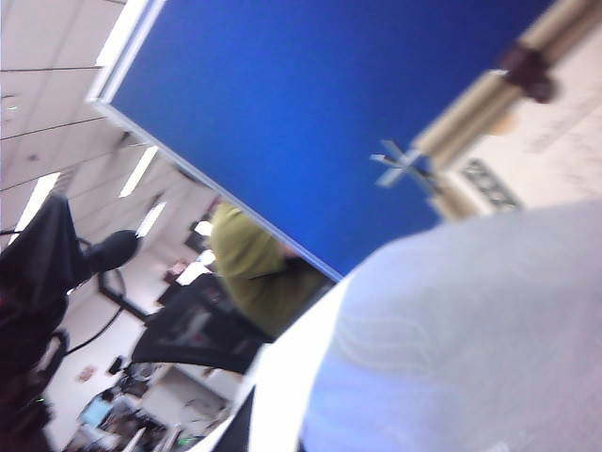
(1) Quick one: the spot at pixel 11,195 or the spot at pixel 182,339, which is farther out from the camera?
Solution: The spot at pixel 11,195 sits farther back.
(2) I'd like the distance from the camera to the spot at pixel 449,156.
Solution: The depth is 29.2 centimeters.
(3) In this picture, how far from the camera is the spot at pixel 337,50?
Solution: I'd say 46.2 centimeters.
